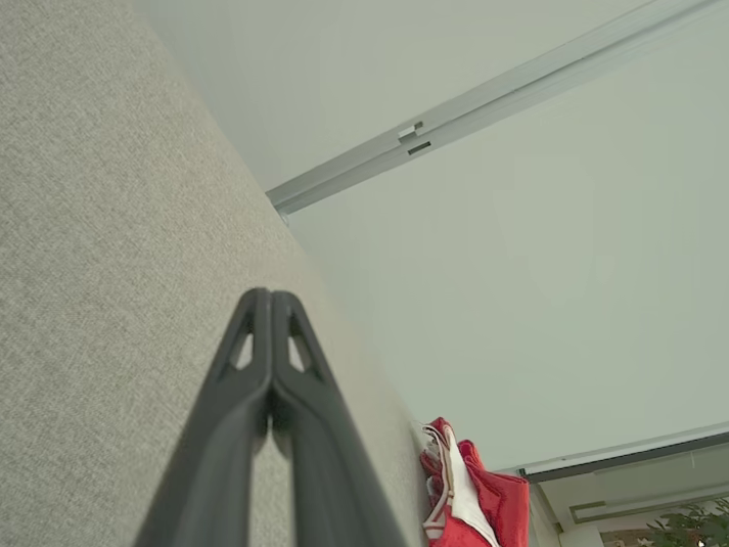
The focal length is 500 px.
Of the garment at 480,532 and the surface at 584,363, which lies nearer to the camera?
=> the garment at 480,532
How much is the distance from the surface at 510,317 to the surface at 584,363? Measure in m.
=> 0.212 m
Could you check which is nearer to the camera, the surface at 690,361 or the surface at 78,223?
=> the surface at 78,223
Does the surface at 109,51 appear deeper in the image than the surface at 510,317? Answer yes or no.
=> no
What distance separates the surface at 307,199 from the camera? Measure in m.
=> 0.796 m
